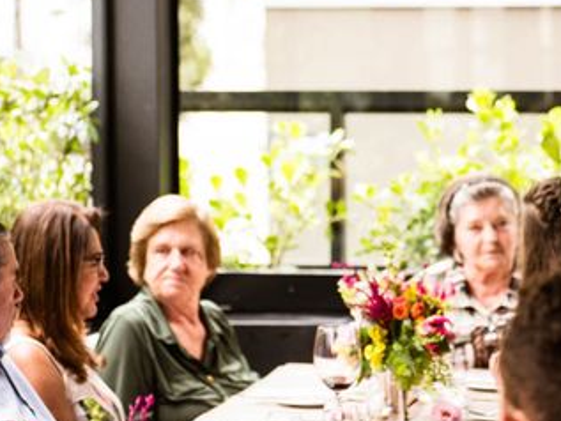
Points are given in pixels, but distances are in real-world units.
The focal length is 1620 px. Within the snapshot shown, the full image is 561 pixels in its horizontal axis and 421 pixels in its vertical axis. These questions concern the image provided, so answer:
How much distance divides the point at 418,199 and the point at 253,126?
734 mm

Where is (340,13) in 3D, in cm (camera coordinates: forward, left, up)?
(663, -25, 81)

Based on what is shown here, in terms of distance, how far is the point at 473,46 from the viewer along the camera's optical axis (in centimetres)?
653

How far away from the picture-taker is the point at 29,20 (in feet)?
19.2

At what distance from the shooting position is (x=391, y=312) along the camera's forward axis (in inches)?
169

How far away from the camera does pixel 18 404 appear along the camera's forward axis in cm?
378

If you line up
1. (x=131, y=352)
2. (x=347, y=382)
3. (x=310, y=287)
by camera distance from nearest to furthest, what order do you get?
1. (x=347, y=382)
2. (x=131, y=352)
3. (x=310, y=287)

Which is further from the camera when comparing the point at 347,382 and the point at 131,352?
the point at 131,352

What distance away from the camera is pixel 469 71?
652 cm

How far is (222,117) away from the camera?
657cm

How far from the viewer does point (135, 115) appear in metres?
6.34

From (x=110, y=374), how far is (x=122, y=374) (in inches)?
2.1

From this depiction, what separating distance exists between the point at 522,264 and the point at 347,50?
2076 mm

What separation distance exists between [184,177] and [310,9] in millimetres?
861

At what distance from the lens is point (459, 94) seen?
21.4 ft

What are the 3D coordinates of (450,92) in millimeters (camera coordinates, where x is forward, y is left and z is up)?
(6521, -684, 474)

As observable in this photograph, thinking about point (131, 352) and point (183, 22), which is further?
point (183, 22)

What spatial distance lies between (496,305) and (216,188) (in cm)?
147

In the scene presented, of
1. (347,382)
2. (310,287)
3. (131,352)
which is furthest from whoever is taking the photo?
(310,287)

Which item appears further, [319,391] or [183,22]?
[183,22]

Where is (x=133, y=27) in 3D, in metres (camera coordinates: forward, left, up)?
(6.34, 0.57, 0.71)

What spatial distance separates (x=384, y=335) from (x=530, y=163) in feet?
7.24

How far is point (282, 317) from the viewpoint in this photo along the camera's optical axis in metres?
6.33
